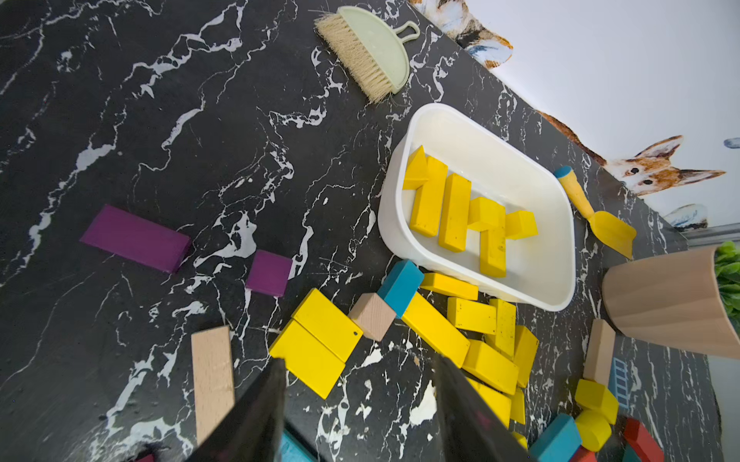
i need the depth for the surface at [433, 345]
About 266 mm

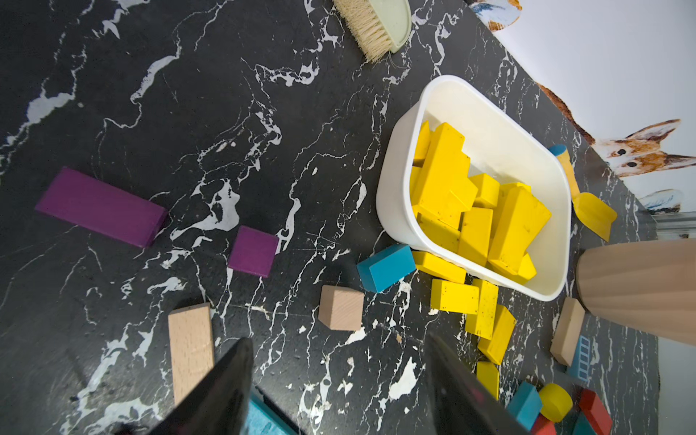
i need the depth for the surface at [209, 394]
About 66 mm

